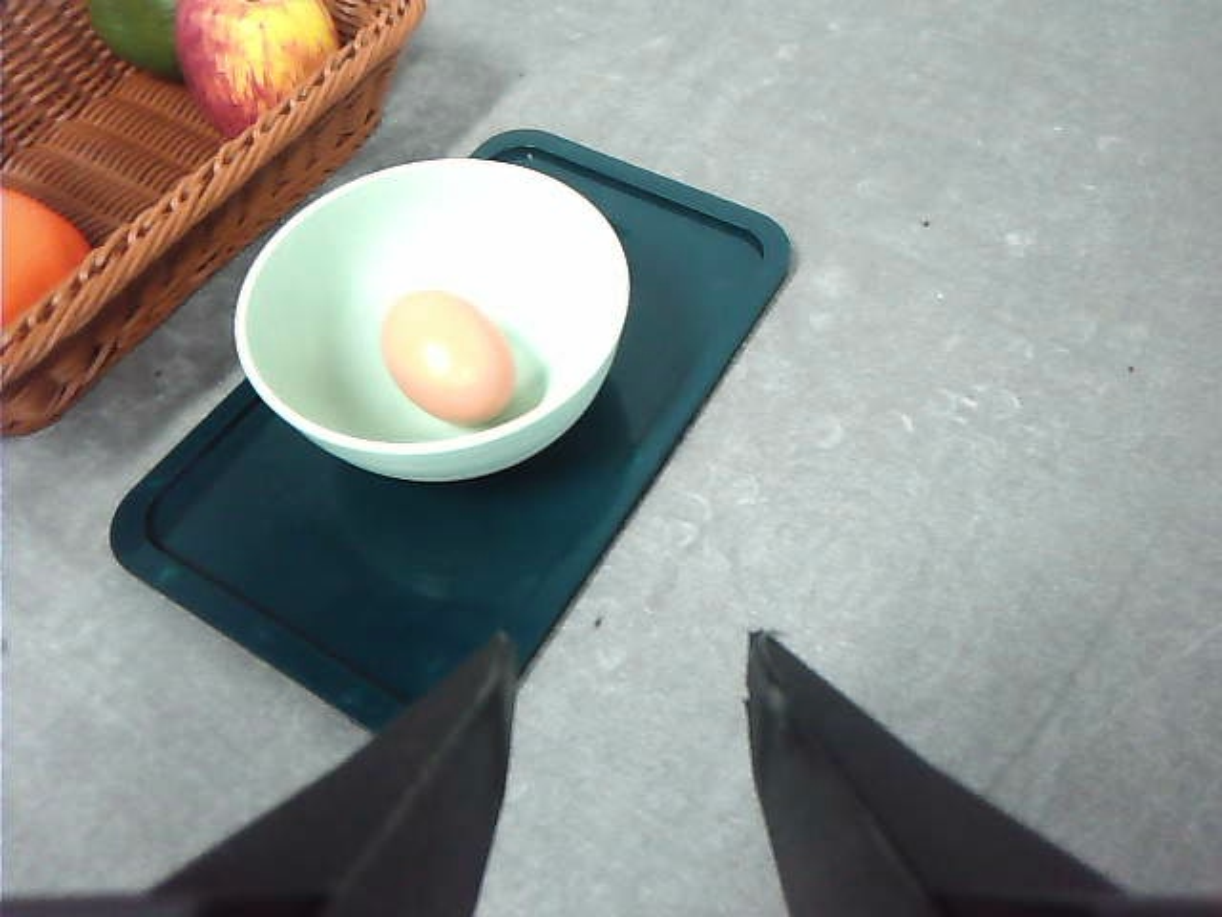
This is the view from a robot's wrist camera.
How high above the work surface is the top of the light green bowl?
6.7 centimeters
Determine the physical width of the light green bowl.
12.7 centimeters
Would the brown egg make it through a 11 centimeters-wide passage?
Yes
